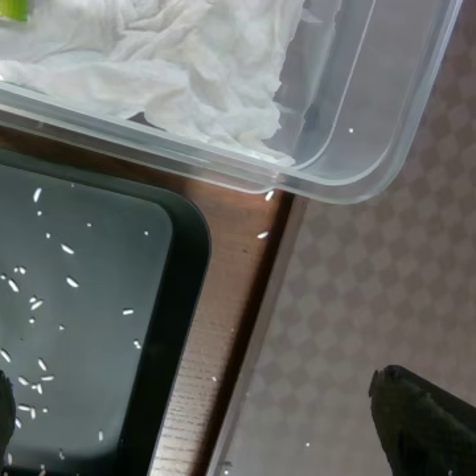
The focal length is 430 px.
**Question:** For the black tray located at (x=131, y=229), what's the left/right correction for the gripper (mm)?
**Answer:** left by 29

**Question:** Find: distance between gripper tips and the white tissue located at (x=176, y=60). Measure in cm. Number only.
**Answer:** 15.1

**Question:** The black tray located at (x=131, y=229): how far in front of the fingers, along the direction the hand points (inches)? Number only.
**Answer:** 5.0

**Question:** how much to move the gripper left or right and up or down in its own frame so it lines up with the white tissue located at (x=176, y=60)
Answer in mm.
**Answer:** left by 5, up by 60

